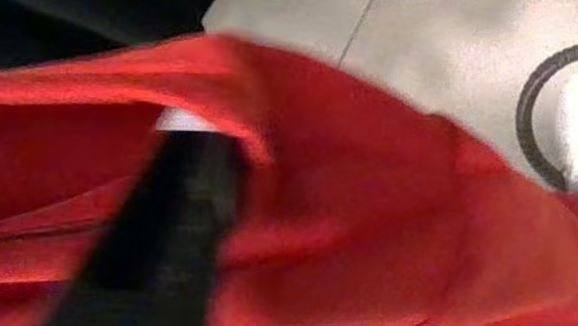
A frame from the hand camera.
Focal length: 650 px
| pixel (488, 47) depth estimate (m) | 0.936 |
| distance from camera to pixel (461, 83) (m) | 0.965 |
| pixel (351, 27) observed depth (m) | 1.135 |
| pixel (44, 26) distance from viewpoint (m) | 0.456 |
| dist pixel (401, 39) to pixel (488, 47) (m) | 0.164 |
